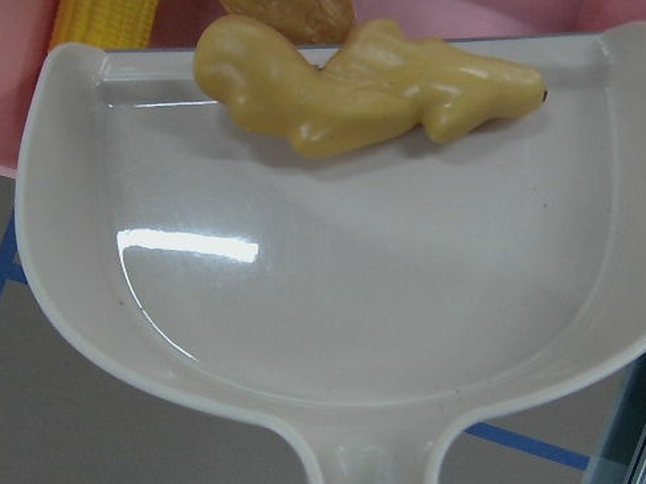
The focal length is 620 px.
Of the surface at <334, 81> and the surface at <11, 164>, the more distant from the viewpoint is the surface at <11, 164>.
Measured point to point, the surface at <144, 21> and the surface at <334, 81> are 171 mm apart.
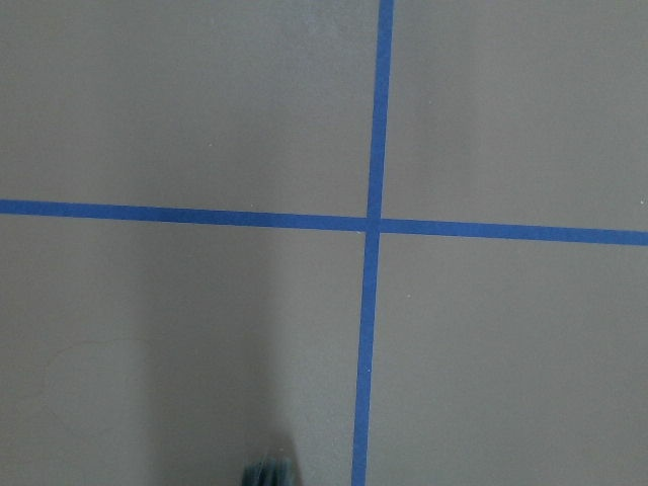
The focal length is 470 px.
Measured point to point, the surface at <157, 24> and the surface at <127, 150> are 88 mm apart.
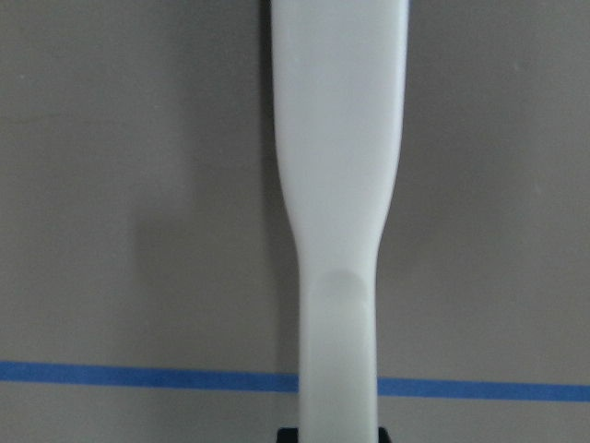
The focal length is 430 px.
Measured point to point, the surface at <167, 352> and the surface at <399, 211> are 125 mm apart.
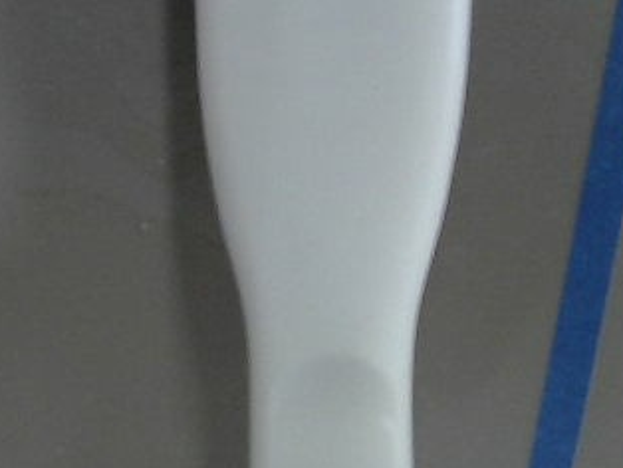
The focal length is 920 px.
Measured point to point, the surface at <290, 270> and the surface at <80, 54> are 66 mm apart.
